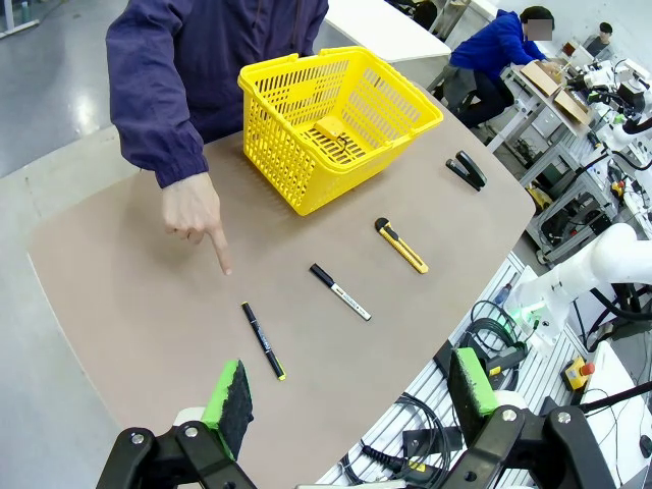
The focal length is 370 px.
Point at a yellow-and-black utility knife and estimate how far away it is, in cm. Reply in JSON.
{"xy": [383, 226], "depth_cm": 73.8}
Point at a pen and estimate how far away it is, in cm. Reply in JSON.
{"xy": [316, 269], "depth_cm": 63.7}
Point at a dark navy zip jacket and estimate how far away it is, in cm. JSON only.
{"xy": [198, 56], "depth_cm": 55.4}
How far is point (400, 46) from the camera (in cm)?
129.0
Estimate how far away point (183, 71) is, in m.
0.575
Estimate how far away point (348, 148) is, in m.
0.817
